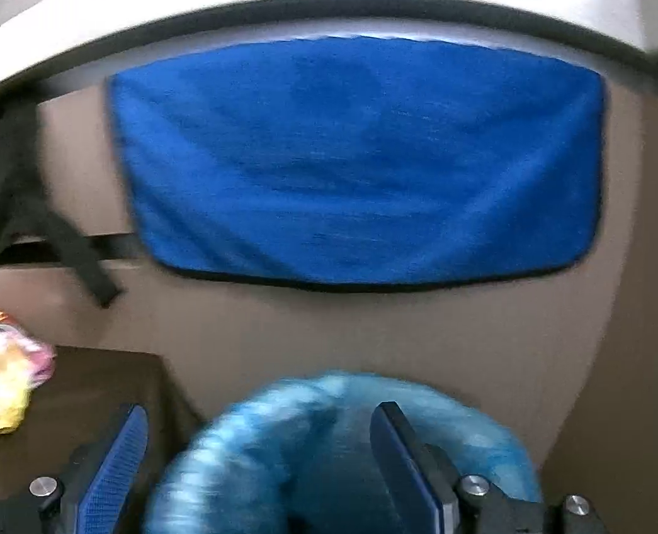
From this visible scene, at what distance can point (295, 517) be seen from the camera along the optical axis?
277 mm

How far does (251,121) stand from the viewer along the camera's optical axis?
23.2cm

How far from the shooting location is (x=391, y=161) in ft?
0.78

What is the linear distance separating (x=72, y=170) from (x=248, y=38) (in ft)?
0.57

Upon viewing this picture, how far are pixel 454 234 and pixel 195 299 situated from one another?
0.20 meters

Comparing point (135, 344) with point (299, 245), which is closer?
point (299, 245)

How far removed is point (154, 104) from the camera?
0.751ft

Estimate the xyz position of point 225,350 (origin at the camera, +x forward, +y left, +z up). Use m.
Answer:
(0.315, 0.087, -0.070)

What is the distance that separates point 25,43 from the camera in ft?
0.64

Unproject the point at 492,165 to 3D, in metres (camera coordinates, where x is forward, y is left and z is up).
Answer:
(0.233, -0.109, 0.067)

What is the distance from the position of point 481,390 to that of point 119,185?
34.8 cm

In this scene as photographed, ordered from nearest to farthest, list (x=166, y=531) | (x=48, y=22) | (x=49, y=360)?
(x=166, y=531) < (x=48, y=22) < (x=49, y=360)

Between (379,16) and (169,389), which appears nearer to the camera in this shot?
(379,16)

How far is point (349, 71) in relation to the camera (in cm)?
21.7

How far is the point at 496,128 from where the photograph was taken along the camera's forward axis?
8.82 inches

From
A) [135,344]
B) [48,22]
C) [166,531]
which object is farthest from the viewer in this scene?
[135,344]

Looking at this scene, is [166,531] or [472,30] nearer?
[166,531]

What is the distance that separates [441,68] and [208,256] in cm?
20.6

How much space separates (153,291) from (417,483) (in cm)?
28.0

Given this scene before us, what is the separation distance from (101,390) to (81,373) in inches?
1.54

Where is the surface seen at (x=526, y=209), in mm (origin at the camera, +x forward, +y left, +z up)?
(242, -138, 42)

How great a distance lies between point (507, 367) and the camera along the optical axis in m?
0.31

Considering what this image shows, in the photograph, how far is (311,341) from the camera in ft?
1.00
